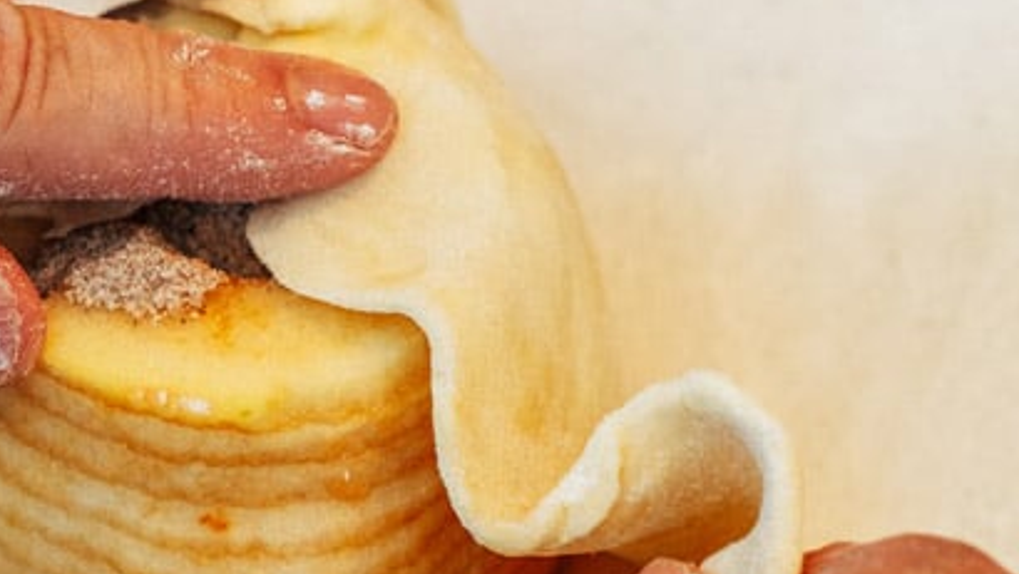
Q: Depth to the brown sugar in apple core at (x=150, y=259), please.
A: 41.9 cm
